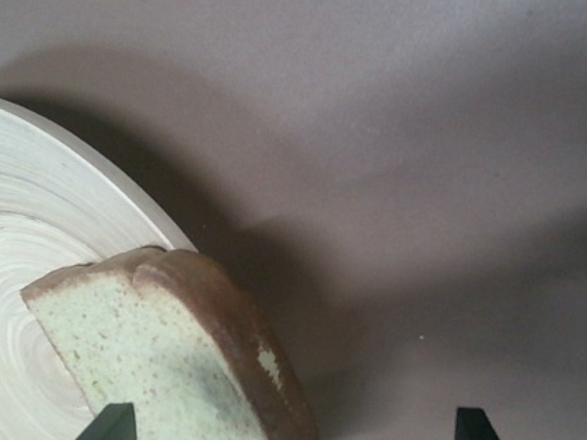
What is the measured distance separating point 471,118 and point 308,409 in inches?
4.39

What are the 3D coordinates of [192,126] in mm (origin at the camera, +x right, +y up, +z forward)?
(-40, 37, 222)

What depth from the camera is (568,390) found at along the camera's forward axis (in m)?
0.19

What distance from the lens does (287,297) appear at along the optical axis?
22.8cm

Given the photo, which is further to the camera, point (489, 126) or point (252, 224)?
point (252, 224)

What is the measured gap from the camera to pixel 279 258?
22.4 centimetres

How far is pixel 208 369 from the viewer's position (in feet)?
0.58

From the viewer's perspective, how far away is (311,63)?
0.19m

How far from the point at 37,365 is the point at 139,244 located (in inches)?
5.58

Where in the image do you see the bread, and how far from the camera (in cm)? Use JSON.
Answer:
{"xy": [157, 376], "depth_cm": 19.9}

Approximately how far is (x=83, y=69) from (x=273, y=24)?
0.09m

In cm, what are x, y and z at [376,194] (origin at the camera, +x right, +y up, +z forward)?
(3.0, 0.9, 19.5)

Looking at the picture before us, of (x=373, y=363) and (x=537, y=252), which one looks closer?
(x=537, y=252)

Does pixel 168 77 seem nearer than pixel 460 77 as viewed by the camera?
No

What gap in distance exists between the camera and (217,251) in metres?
0.24

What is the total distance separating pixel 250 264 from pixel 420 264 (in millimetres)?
74

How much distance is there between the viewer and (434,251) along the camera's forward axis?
19.2 cm

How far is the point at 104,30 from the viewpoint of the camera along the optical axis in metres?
0.23
